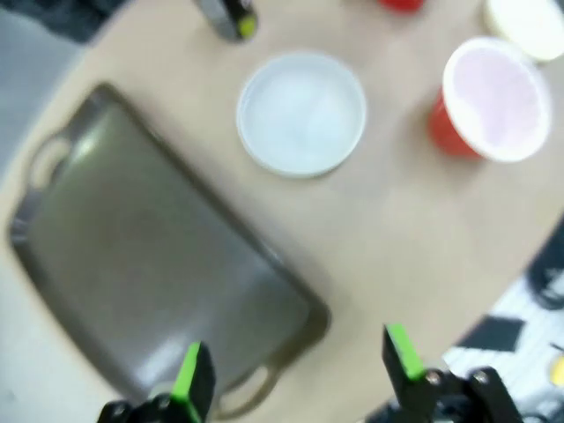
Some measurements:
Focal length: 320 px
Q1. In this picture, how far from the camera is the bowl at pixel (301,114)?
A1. Around 29.2cm

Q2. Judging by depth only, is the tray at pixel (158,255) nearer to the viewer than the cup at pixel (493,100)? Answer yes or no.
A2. No

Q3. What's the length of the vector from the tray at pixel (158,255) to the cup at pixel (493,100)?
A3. Around 34.6cm

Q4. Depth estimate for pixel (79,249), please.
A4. Around 32.7cm

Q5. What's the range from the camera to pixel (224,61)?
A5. Around 31.8cm

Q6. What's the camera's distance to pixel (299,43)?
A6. Around 31.3cm

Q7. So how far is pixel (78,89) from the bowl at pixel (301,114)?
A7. Around 27.6cm

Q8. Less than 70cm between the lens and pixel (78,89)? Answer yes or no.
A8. Yes

